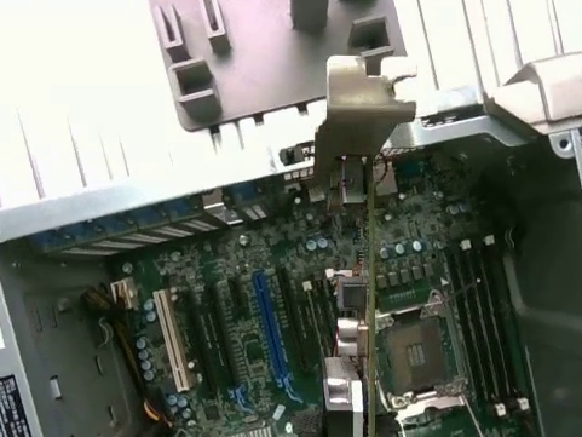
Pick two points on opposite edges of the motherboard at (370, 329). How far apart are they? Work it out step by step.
Real size ≈ 32.0 cm
Edges: (140, 369), (510, 306)
Size in the image = √((510 - 140)² + (369 - 306)²) = 375 px
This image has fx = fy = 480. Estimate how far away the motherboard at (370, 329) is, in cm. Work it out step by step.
Distance = focal length × real size / size in the image = 480 × 32.0 / 375 = 41.0 cm
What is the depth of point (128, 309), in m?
0.386
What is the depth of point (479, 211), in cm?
40.8
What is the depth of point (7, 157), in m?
0.414
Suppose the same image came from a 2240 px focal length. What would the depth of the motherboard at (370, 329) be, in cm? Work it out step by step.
Distance = focal length × real size / size in the image = 2240 × 32.0 / 375 = 191.1 cm
